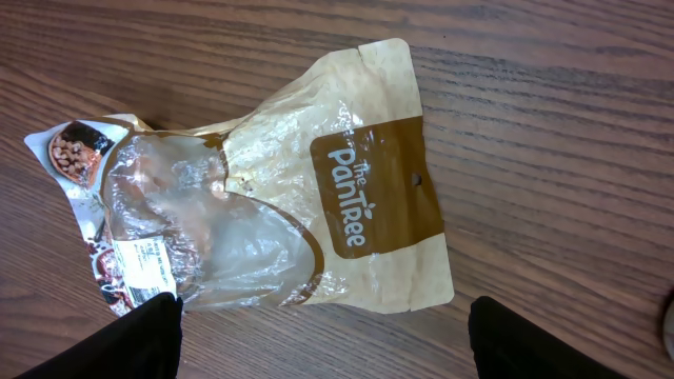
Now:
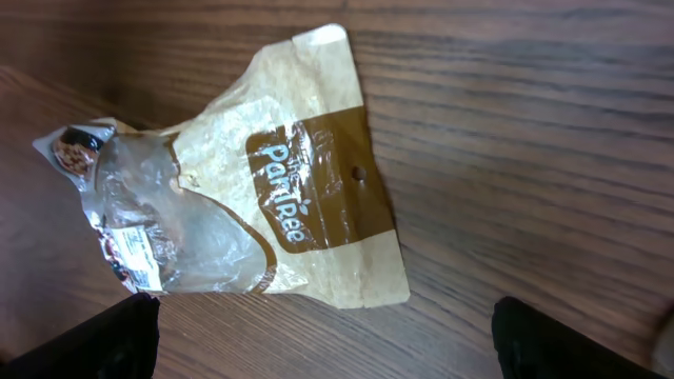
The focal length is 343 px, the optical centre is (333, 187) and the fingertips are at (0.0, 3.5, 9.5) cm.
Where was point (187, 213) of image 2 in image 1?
[226, 220]
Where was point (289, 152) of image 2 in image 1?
[355, 156]
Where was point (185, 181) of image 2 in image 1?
[235, 184]
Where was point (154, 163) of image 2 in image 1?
[192, 165]
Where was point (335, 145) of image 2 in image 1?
[400, 152]
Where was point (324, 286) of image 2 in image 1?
[374, 292]
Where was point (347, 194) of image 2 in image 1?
[408, 198]
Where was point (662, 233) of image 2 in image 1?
[669, 228]
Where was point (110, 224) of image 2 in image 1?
[111, 236]
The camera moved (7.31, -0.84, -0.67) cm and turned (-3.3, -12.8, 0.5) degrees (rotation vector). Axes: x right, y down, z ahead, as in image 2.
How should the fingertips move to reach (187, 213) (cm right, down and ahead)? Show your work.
In image 1: (226, 220)
Lens distortion: small
Corrected for the turn = (226, 220) rotated by (3.3, 12.8, -0.5) degrees = (306, 200)
Disparity in x = 306 − 187 = 119 px
Pixels from centre = 306 − 333 = -27 px
Depth = (focal length × move right − pixels from centre × move ahead) ÷ disparity = (343 × 7.31 − (-27) × (-0.67)) ÷ 119 = (2507.33 − 18.09) ÷ 119 = 2489.24 ÷ 119 = 20.9 cm
Right of the camera = (x − centre x) × depth ÷ focal length = (187 − 333) × 20.9 ÷ 343 = -8.9 cm
Down from the camera = (y − centre y) × depth ÷ focal length = (213 − 187) × 20.9 ÷ 343 = 1.6 cm
Offset = (right, down, depth) − fingertips = (-8.9, 1.6, 20.9) − (0.0, 3.5, 9.5) = (-8.9, -1.9, 11.4) cm
Would the fingertips close on that exact spot? no
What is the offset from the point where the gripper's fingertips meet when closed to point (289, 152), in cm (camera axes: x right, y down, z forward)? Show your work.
In image 1: (355, 156)
Lens distortion: small
Corrected for the turn = (355, 156) rotated by (3.3, 12.8, -0.5) degrees = (434, 134)
Disparity in x = 434 − 289 = 145 px
Pixels from centre = 434 − 333 = 101 px
Depth = (focal length × move right − pixels from centre × move ahead) ÷ disparity = (343 × 7.31 − 101 × (-0.67)) ÷ 145 = (2507.33 − (-67.67)) ÷ 145 = 2575 ÷ 145 = 17.8 cm
Right of the camera = (x − centre x) × depth ÷ focal length = (289 − 333) × 17.8 ÷ 343 = -2.3 cm
Down from the camera = (y − centre y) × depth ÷ focal length = (152 − 187) × 17.8 ÷ 343 = -1.8 cm
Offset = (right, down, depth) − fingertips = (-2.3, -1.8, 17.8) − (0.0, 3.5, 9.5) = (-2.3, -5.3, 8.3) cm
Would the fingertips close on that exact spot? no
